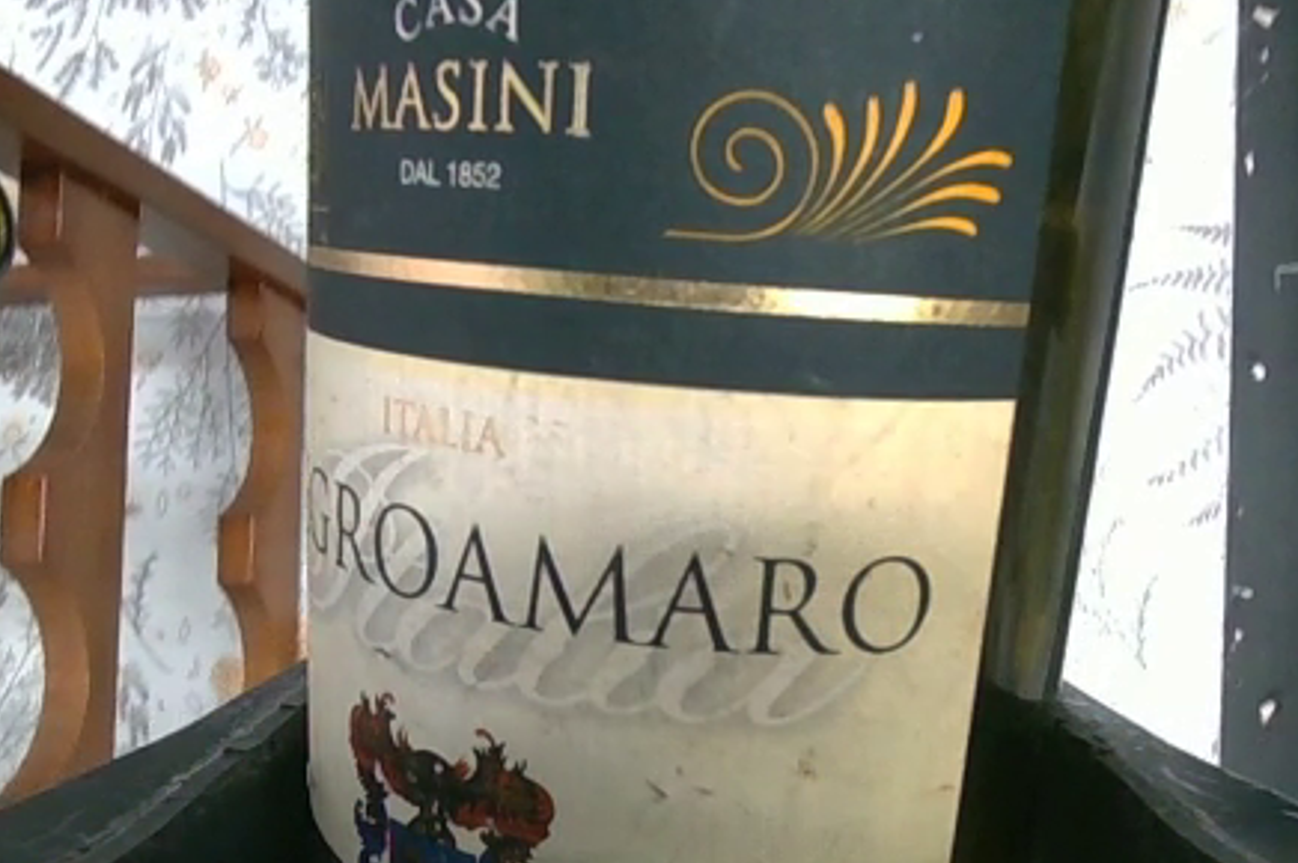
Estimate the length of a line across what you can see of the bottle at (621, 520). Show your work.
Actual size ≈ 6.5 cm
Opposite edges: (308, 520), (1076, 520)
Size in the image = 1076 - 308 = 768 px
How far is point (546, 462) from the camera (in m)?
0.082
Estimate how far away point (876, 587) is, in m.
0.084
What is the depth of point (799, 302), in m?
0.078
